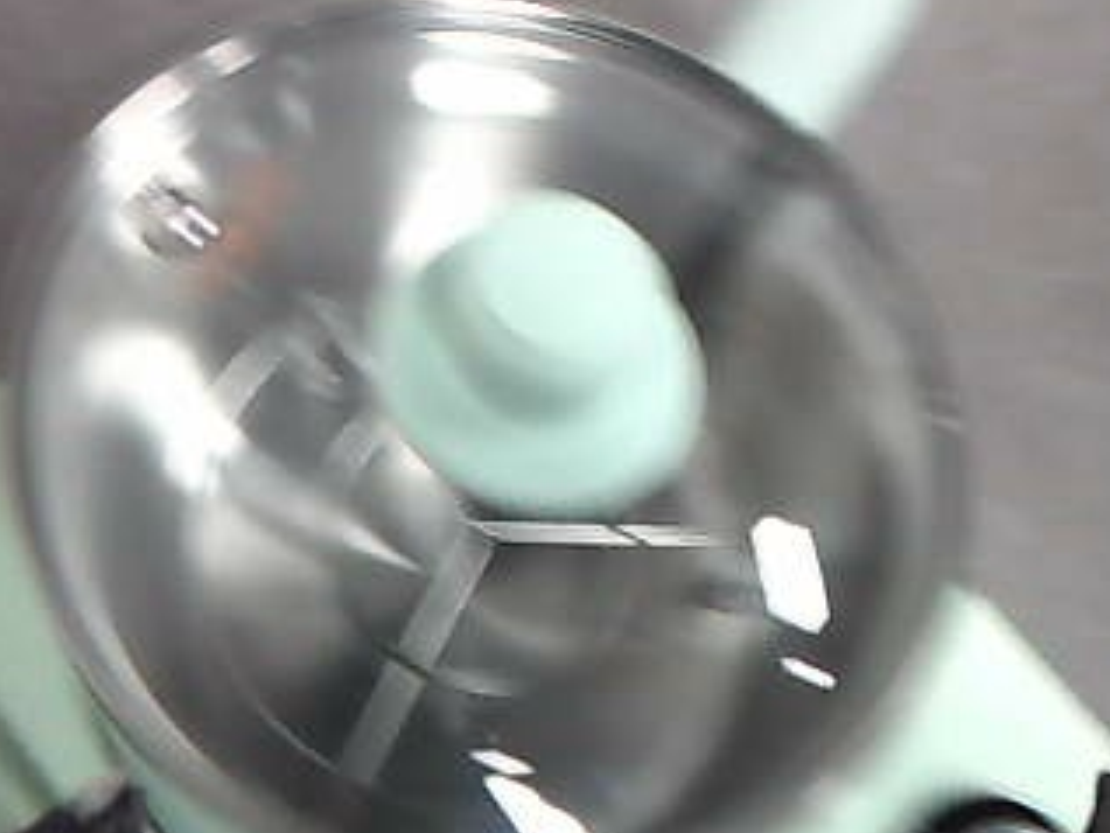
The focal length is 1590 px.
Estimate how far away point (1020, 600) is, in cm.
42.8
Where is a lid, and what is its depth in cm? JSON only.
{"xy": [495, 446], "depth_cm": 23.1}
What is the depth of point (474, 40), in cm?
28.4
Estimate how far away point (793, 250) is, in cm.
29.6
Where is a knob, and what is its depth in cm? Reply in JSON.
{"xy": [533, 344], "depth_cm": 21.9}
